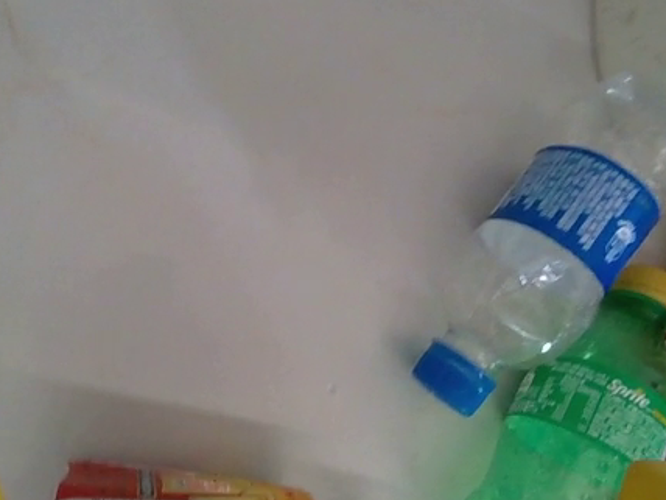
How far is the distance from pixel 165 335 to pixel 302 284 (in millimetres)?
60

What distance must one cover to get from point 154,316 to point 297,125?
10.0 centimetres

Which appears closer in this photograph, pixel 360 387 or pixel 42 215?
pixel 42 215

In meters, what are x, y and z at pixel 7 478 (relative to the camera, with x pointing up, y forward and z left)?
(-0.086, 0.219, 0.122)

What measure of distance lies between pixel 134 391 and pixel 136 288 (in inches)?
1.59

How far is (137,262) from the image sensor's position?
239 mm

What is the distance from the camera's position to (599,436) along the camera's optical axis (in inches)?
9.28

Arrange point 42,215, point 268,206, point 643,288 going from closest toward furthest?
1. point 42,215
2. point 268,206
3. point 643,288

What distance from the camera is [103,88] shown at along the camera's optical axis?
238 millimetres

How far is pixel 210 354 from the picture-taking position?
0.245 meters

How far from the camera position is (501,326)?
0.784ft

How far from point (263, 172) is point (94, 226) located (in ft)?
0.236

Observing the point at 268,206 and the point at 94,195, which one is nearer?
the point at 94,195

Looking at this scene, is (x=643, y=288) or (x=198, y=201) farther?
(x=643, y=288)

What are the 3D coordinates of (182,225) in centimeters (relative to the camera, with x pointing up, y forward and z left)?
(1.0, 24.5, 6.1)

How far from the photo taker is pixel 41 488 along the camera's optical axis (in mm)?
222

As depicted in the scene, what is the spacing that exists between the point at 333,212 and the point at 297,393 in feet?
0.257

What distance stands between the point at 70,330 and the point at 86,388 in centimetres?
2.3

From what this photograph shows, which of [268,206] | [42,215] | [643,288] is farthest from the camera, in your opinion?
[643,288]

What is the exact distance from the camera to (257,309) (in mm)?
253

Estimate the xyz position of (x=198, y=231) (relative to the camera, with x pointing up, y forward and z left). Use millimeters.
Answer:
(8, 247, 55)

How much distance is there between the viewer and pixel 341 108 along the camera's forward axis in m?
0.269

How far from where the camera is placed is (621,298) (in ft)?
0.925
